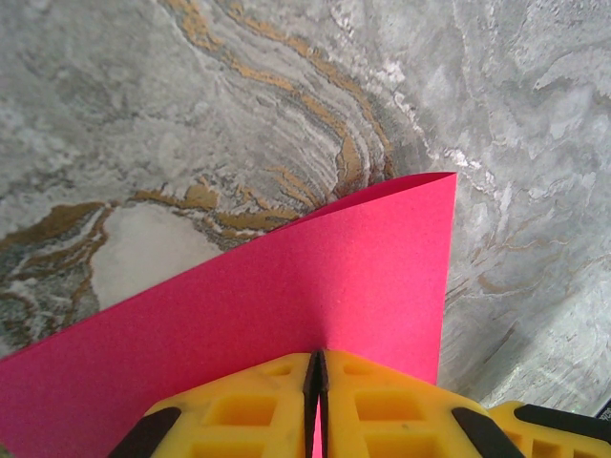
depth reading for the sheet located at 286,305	7.9 cm
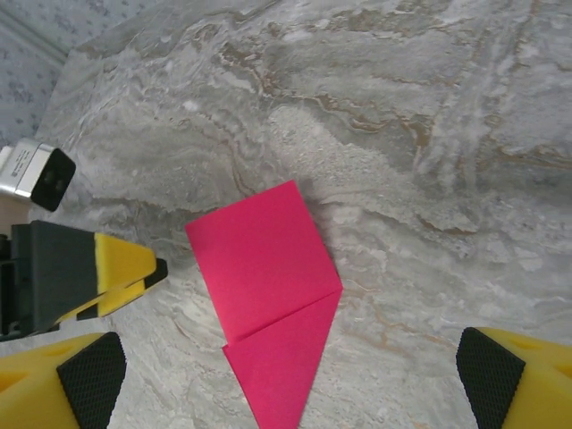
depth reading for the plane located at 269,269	26.7 cm
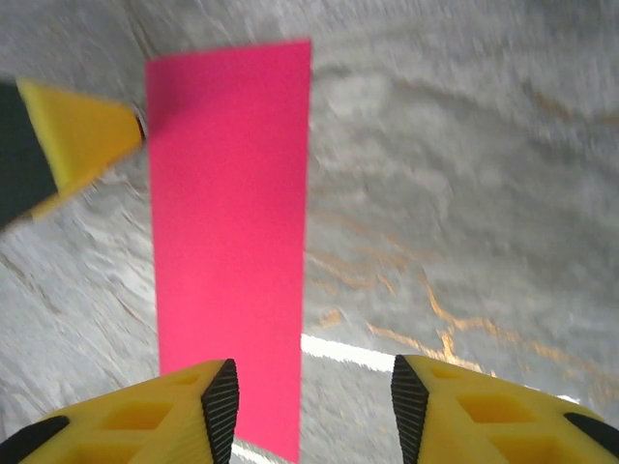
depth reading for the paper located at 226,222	18.2 cm
